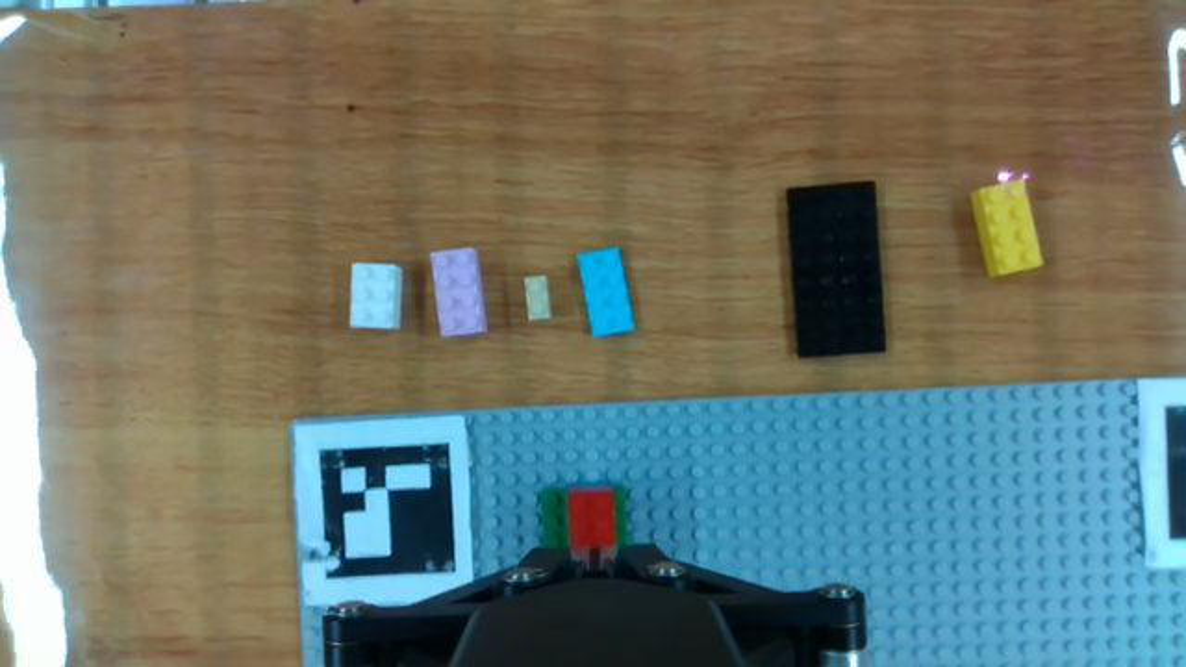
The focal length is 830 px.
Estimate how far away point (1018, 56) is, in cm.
31.3
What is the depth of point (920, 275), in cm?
31.6
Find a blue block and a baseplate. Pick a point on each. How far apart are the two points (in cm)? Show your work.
Blue block: pixel (603, 271), depth ≈ 31.5 cm
Baseplate: pixel (946, 497), depth ≈ 31.6 cm
Gap across the image ≈ 15.4 cm
Depth gap = 31.6 - 31.5 = 0.1 cm
Distance = √(gap across the image² + depth gap²) = √(15.4² + 0.1²) = 15.4 cm
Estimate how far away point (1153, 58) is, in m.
0.310
